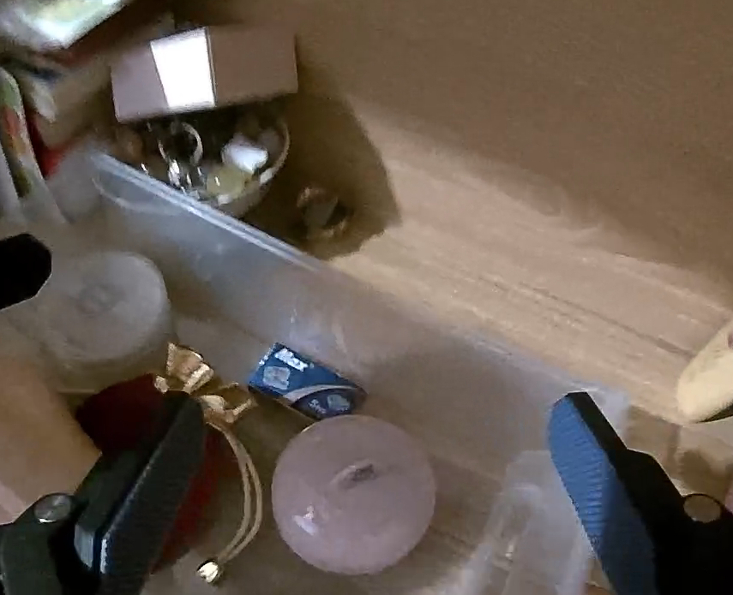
> Distance of the spot at (643,581) relative to the spot at (329,326)? Report lengths in centimeters.
17.1 centimetres
> Distance of the spot at (301,101) relative to the spot at (578,583)? Report lengths in centimeters.
26.2 centimetres
> Distance of the spot at (657,322) relative to the spot at (471,240)? Report lengths in centimeters.
12.2 centimetres
> Tell me how far into the scene the spot at (657,322) sits, measured from the camera. Report lengths in centimeters.
27.7 centimetres
